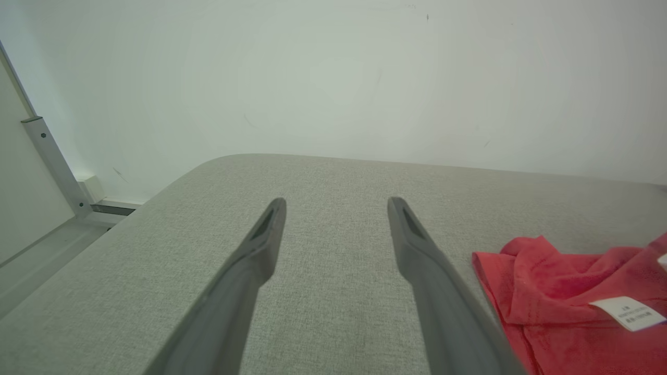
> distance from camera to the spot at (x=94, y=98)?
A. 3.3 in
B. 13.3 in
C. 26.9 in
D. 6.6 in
C. 26.9 in
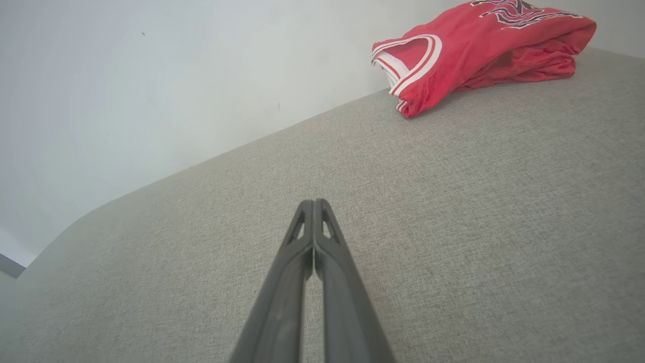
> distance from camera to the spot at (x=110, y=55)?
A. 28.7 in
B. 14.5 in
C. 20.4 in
C. 20.4 in
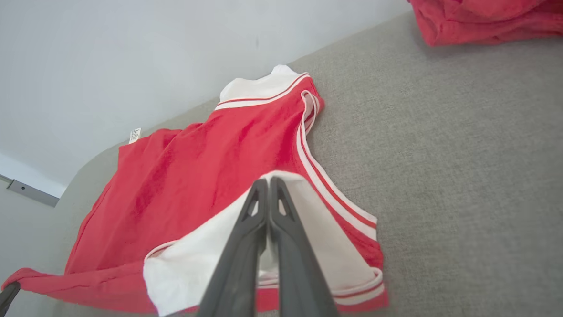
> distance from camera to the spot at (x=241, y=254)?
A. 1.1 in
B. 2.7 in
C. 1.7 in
B. 2.7 in
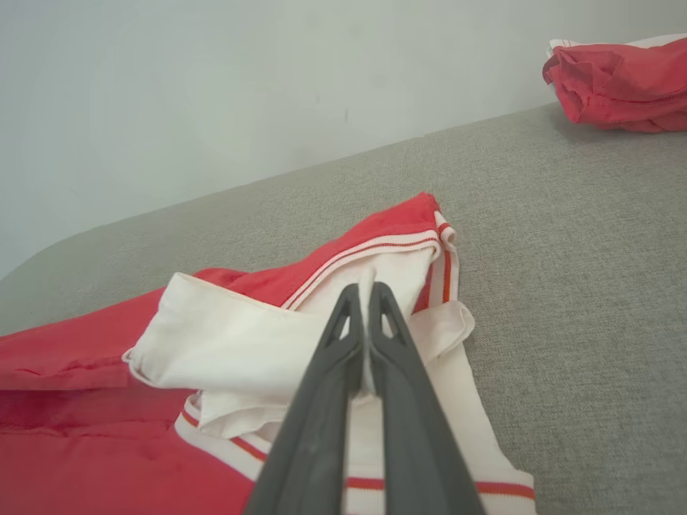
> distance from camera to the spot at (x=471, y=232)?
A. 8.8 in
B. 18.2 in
A. 8.8 in
